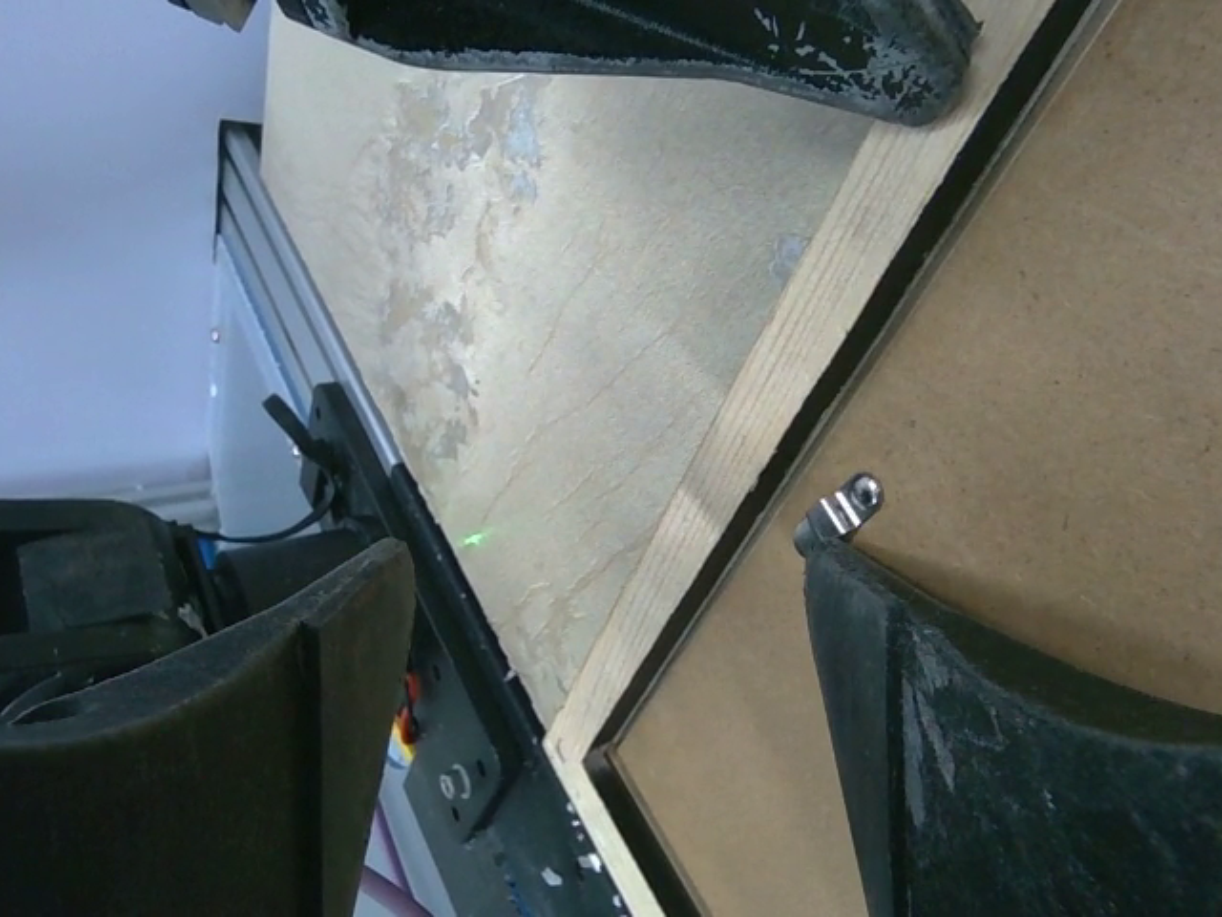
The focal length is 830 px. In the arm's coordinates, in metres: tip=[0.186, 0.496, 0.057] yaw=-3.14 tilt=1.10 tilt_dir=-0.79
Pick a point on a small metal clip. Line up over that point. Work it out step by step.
Small metal clip: at (848, 507)
Spot straight below the gripper: (712, 535)
Offset right in the image: about 0.025 m
Offset up in the image: about 0.010 m
Image right, in the arm's axes = (cos(yaw), sin(yaw)) = (cos(-3.14), sin(-3.14)) = (-1.000, -0.002)
Image up, in the arm's axes = (-sin(yaw), cos(yaw)) = (0.002, -1.000)
Move = offset right * image right + offset up * image up = 0.025 * (-1.000, -0.002) + 0.010 * (0.002, -1.000) = (-0.025, -0.010) m
Target = tip + move = (0.186, 0.496) + (-0.025, -0.010) = (0.161, 0.486) m
Distance to move = sqrt((-0.025)^2 + (-0.010)^2) = 0.027 m
Lined up before the move (within 0.02 m)? 0.027 >= 0.02, so no
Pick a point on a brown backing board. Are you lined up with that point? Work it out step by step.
Brown backing board: at (1129, 415)
Spot straight below the gripper: (712, 535)
Offset right in the image: about 0.069 m
Offset up in the image: about 0.031 m
Image right, in the arm's axes = (cos(yaw), sin(yaw)) = (cos(-3.14), sin(-3.14)) = (-1.000, -0.002)
Image up, in the arm's axes = (-sin(yaw), cos(yaw)) = (0.002, -1.000)
Move = offset right * image right + offset up * image up = 0.069 * (-1.000, -0.002) + 0.031 * (0.002, -1.000) = (-0.069, -0.031) m
Target = tip + move = (0.186, 0.496) + (-0.069, -0.031) = (0.117, 0.465) m
Distance to move = sqrt((-0.069)^2 + (-0.031)^2) = 0.076 m
Lined up (within 0.02 m)? 0.076 >= 0.02, so no
